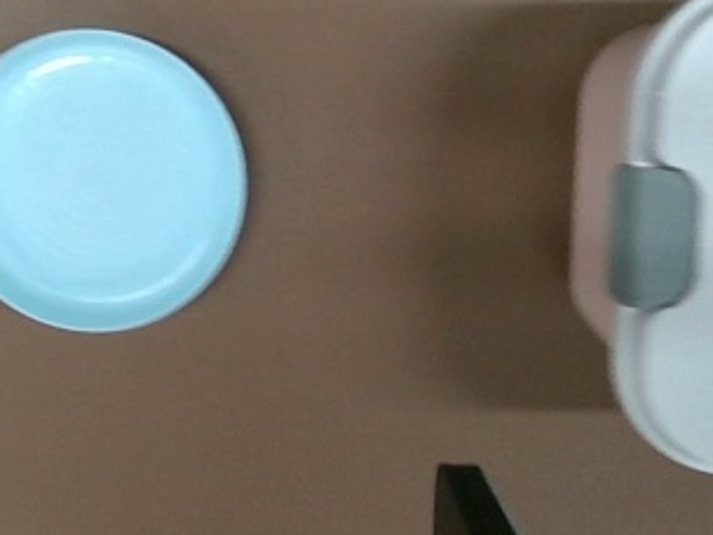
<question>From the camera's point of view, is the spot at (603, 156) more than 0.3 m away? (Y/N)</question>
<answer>Y.</answer>
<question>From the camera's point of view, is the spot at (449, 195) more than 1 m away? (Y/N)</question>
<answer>N.</answer>
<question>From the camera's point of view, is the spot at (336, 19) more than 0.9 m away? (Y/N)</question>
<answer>N.</answer>
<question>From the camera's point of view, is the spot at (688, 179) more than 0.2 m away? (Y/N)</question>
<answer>Y.</answer>
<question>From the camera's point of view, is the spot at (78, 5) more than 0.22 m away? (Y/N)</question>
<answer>Y.</answer>
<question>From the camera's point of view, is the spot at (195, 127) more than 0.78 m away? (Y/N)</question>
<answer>N.</answer>
